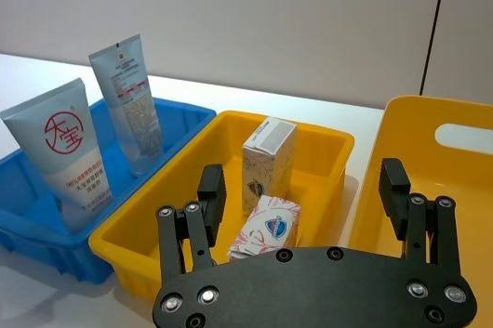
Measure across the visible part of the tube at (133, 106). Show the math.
Physical size ≈ 4.6 cm
Endpoints: (110, 115), (152, 100)
Size in the image = √((152 - 110)² + (115 - 100)²) = 45 px
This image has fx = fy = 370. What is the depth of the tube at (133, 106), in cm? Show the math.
Depth = focal length · physical size / size in the image = 370 · 4.6 / 45 = 37.8 cm
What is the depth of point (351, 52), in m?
0.574
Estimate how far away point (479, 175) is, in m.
0.428
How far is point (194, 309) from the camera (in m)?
0.105
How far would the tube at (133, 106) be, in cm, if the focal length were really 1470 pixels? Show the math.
Depth = focal length · physical size / size in the image = 1470 · 4.6 / 45 = 150.3 cm
